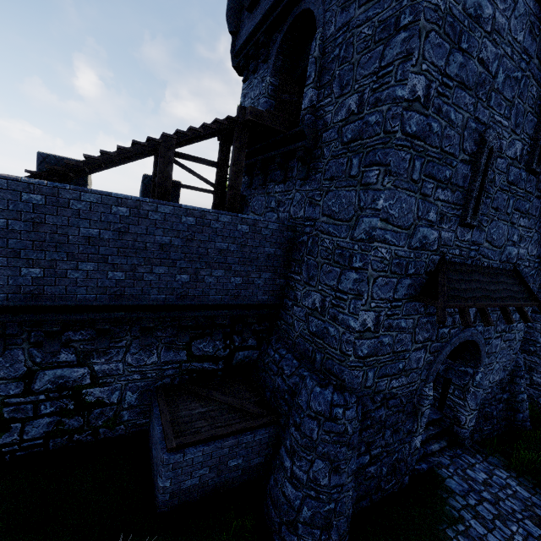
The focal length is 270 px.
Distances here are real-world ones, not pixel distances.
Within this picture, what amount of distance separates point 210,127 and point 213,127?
7 cm

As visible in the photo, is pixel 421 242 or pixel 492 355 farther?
pixel 492 355

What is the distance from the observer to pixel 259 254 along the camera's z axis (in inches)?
315

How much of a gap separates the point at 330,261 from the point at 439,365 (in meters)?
4.70

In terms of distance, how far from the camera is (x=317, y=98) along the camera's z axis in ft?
25.5

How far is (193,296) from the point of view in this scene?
7312 millimetres

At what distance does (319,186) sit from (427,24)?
3.74 meters

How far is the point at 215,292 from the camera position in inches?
299

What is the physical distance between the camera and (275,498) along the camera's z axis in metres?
6.20

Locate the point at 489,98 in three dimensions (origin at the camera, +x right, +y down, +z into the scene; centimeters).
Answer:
(536, -420, 661)

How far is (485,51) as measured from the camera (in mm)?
6172

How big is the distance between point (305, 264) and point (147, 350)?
505 centimetres

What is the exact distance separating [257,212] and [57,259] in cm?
677

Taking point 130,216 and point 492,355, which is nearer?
point 130,216

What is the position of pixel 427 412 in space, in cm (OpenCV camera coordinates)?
(462, 417, 797)

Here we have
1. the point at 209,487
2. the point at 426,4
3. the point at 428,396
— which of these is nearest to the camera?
the point at 426,4

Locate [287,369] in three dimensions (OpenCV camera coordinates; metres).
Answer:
(0.48, 2.77, 7.54)

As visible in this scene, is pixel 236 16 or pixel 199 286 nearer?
pixel 199 286

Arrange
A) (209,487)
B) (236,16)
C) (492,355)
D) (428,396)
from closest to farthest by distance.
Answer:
(209,487), (428,396), (492,355), (236,16)

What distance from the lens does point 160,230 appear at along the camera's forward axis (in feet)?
21.6

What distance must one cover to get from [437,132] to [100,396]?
34.4 ft

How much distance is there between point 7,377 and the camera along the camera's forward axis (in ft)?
20.2

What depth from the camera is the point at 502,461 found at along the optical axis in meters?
9.29
